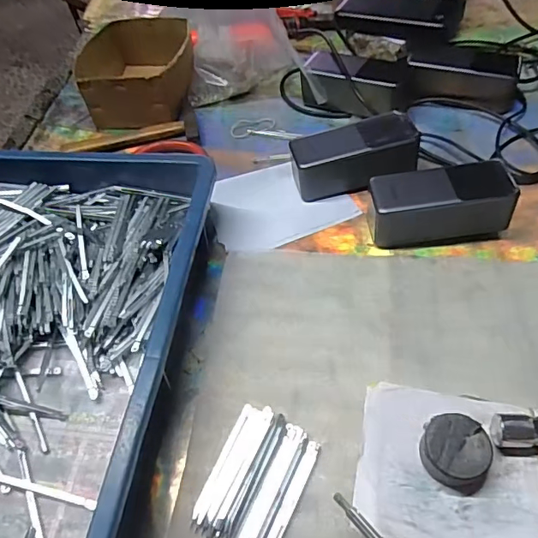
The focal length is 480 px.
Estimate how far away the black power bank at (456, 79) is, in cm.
59.2
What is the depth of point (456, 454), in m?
0.28
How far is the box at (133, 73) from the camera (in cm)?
64.1
